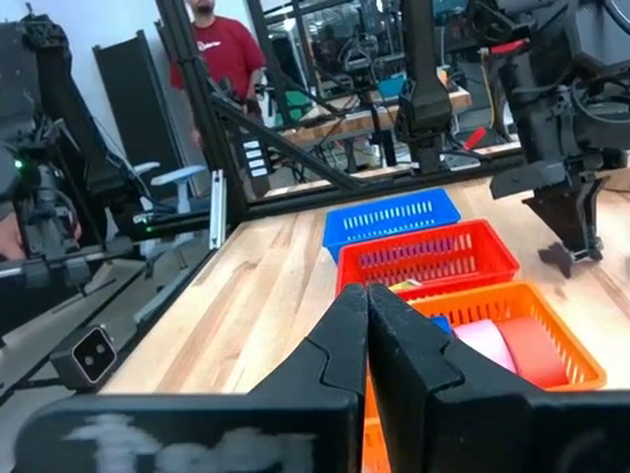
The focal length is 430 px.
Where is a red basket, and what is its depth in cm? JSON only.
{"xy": [456, 256], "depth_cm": 43.5}
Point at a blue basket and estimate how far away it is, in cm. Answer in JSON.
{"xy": [418, 210], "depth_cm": 52.6}
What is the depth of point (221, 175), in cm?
78.2
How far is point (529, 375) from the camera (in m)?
0.245
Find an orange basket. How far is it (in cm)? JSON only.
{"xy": [513, 300], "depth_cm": 31.9}
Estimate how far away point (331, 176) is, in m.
0.783
